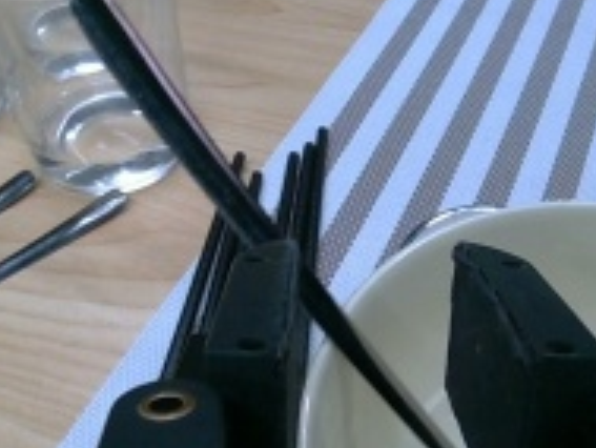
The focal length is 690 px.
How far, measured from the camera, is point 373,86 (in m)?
0.310

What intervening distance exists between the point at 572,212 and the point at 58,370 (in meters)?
0.159

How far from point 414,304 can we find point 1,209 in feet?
0.604

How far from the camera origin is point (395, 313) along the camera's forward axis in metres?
0.149

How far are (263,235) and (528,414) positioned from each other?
5.7cm

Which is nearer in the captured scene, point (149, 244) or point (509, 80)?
point (149, 244)

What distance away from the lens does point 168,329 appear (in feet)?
0.737

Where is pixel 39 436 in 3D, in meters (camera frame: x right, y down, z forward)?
(-0.077, 0.063, 0.201)

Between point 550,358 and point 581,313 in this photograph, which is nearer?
point 550,358

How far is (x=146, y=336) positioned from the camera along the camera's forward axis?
0.224 meters

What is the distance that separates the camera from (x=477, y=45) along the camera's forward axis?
0.329 m

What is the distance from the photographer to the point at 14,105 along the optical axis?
0.247 metres

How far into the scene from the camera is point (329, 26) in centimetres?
34.8

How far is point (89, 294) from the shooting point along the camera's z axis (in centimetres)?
23.7

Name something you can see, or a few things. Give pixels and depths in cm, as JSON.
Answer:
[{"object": "black-handled spoon", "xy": [184, 130], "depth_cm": 12.7}]

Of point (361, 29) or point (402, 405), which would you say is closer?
point (402, 405)

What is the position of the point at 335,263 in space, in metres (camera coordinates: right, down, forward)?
(0.013, 0.014, 0.239)

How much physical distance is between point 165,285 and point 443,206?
10.5 cm
